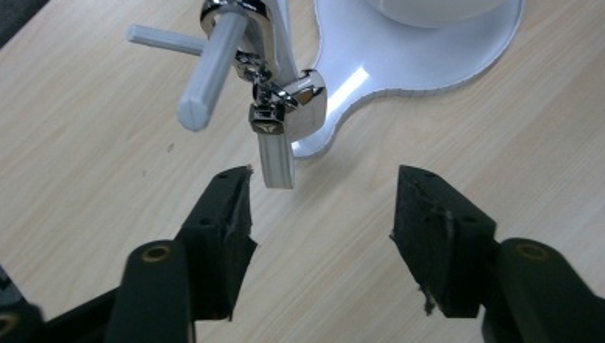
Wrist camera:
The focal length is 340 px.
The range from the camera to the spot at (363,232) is 10.8 in.
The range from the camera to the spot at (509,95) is 10.8 in.
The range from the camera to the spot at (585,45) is 10.8 in.
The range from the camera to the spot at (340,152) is 11.2 in.
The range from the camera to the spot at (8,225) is 12.1 in.
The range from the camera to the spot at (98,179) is 11.9 in.
